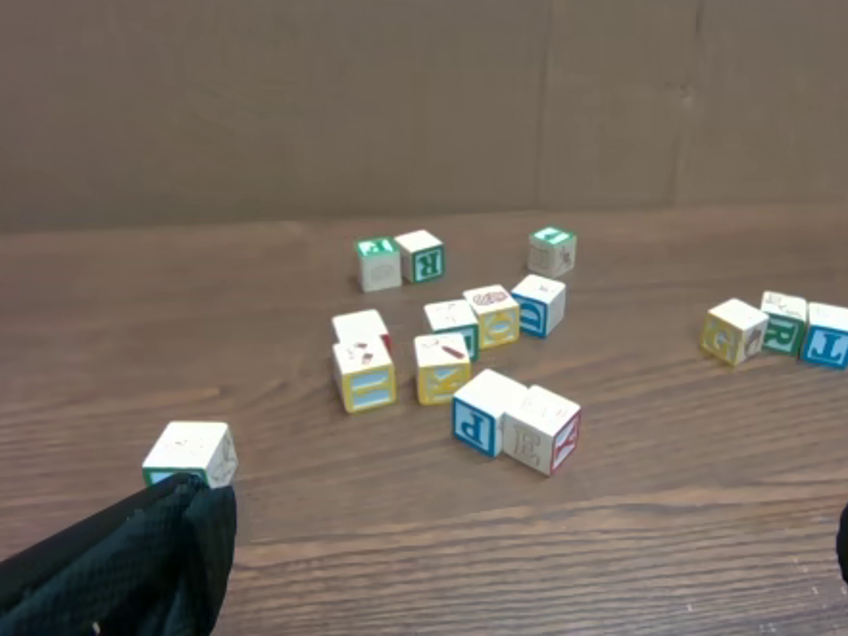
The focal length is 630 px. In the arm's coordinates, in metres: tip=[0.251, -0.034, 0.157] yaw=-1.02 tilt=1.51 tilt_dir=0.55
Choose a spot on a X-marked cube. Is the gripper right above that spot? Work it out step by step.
X-marked cube: pixel (493, 394)
Where the gripper would land: below the picture
Gap right in the picture: about -0.004 m
Gap up in the picture: about 0.201 m
Picture right, in the arm's axes = (cos(yaw), sin(yaw)) = (cos(-1.02), sin(-1.02)) = (0.523, -0.852)
Picture up, in the arm's axes = (-sin(yaw), cos(yaw)) = (0.852, 0.523)
Move = gap right * picture right + gap up * picture up = -0.004 * (0.523, -0.852) + 0.201 * (0.852, 0.523) = (0.169, 0.109) m
Goal = tip + move = (0.251, -0.034) + (0.169, 0.109) = (0.420, 0.075) m
Length of the move = sqrt(0.169^2 + 0.109^2) = 0.201 m
Lined up (within 0.02 m)? 0.201 >= 0.02, so no
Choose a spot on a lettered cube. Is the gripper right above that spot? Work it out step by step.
Lettered cube: pixel (829, 344)
Where the gripper would land: below the picture
Gap right in the picture: about 0.218 m
Gap up in the picture: about 0.280 m
Picture right, in the arm's axes = (cos(yaw), sin(yaw)) = (cos(-1.02), sin(-1.02)) = (0.523, -0.852)
Picture up, in the arm's axes = (-sin(yaw), cos(yaw)) = (0.852, 0.523)
Move = gap right * picture right + gap up * picture up = 0.218 * (0.523, -0.852) + 0.280 * (0.852, 0.523) = (0.353, -0.039) m
Goal = tip + move = (0.251, -0.034) + (0.353, -0.039) = (0.604, -0.073) m
Length of the move = sqrt(0.353^2 + (-0.039)^2) = 0.355 m
Lined up (within 0.02 m)? 0.355 >= 0.02, so no
